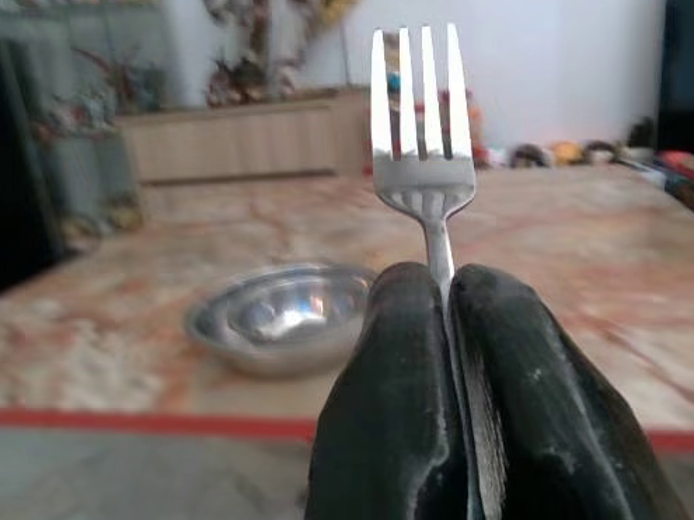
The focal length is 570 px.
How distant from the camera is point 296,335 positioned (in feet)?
1.626

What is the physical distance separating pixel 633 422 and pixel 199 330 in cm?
41.7

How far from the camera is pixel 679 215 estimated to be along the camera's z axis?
2.477 feet

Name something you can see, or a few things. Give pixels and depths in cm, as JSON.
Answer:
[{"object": "fork", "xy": [424, 177], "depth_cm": 12.6}]

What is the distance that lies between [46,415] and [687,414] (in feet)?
1.500

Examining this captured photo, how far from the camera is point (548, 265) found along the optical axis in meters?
0.612

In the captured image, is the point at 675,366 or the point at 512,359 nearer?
the point at 512,359

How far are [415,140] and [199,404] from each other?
342 millimetres

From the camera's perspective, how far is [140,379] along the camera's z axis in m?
0.469

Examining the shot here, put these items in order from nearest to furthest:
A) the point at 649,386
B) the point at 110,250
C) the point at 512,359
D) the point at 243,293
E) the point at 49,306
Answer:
the point at 512,359 → the point at 649,386 → the point at 243,293 → the point at 49,306 → the point at 110,250

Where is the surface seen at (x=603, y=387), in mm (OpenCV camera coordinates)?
(30, 15, 64)

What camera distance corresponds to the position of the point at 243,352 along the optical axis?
16.29 inches

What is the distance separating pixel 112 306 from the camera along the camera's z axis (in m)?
0.638

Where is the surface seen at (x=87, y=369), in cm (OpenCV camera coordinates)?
(-22.1, 9.3, 49.7)

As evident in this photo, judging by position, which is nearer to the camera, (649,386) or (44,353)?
(649,386)

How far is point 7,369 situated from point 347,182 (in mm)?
756

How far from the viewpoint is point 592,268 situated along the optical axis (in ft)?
1.936

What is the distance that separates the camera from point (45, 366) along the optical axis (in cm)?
51.3
